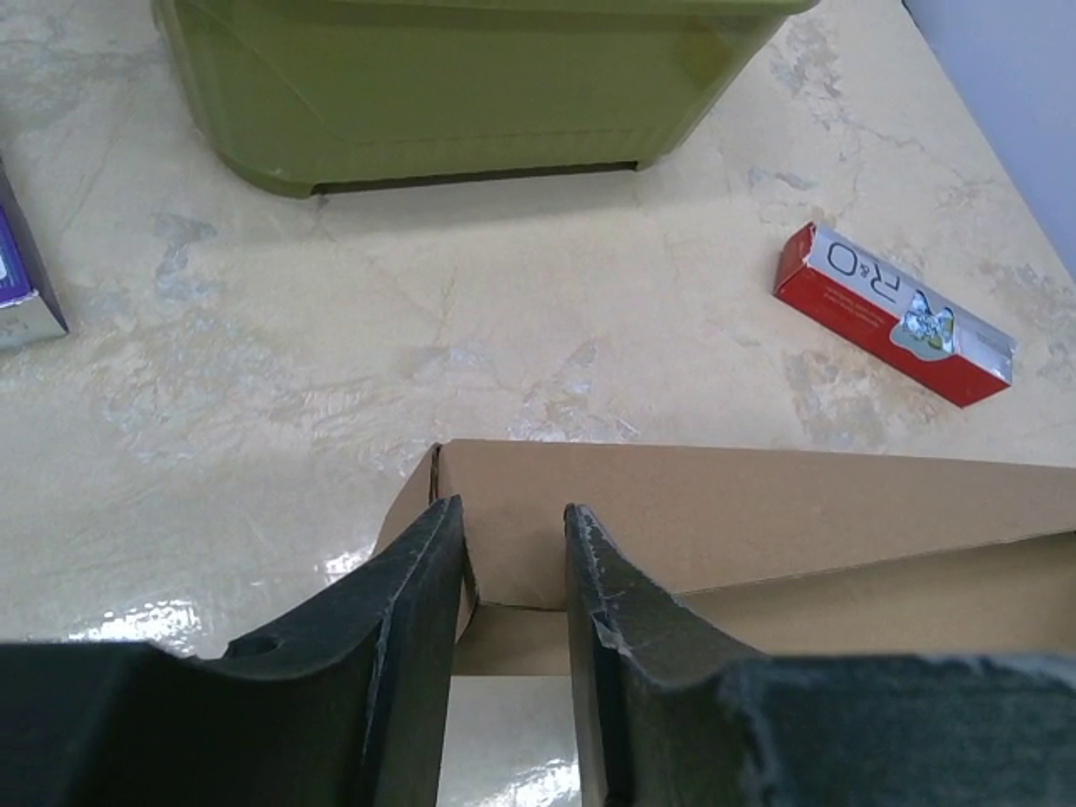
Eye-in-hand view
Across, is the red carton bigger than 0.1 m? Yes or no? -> No.
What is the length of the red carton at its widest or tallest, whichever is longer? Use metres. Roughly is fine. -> around 0.19 m
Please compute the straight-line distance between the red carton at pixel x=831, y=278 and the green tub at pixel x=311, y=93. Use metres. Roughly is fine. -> Just about 0.35 m.
